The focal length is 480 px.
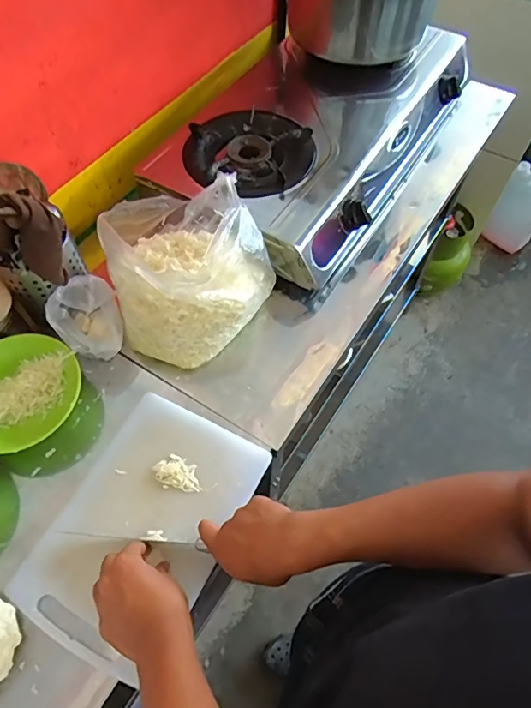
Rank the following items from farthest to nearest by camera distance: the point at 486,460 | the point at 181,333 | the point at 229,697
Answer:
the point at 486,460
the point at 229,697
the point at 181,333

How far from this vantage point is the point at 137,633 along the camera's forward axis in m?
0.448

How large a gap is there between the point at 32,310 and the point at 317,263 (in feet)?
1.487

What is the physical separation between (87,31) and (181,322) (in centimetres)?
45.4

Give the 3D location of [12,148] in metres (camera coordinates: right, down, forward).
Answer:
(-0.353, -0.287, 0.664)

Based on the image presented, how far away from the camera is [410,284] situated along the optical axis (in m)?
1.527

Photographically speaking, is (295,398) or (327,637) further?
(295,398)

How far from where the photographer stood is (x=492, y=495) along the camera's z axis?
42.4 centimetres

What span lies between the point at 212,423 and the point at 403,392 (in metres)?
1.024

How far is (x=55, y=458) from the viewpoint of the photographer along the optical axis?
65.0 centimetres

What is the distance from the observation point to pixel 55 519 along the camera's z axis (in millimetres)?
586

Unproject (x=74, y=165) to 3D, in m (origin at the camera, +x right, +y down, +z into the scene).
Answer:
(-0.311, -0.306, 0.775)

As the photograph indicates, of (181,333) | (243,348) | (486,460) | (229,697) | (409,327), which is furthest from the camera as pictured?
(409,327)

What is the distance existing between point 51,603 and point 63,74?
0.708 meters

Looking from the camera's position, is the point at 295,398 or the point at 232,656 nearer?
the point at 295,398

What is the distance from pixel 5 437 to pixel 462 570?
571mm

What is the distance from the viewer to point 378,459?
4.767 feet

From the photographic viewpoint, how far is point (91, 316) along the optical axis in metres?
0.697

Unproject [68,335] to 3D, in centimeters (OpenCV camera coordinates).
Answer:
(-27.8, -2.6, 67.3)

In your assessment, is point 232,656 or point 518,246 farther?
point 518,246

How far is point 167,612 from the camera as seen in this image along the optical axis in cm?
44.9

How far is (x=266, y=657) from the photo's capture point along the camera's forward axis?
1.163 meters

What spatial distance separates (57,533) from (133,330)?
0.284 m
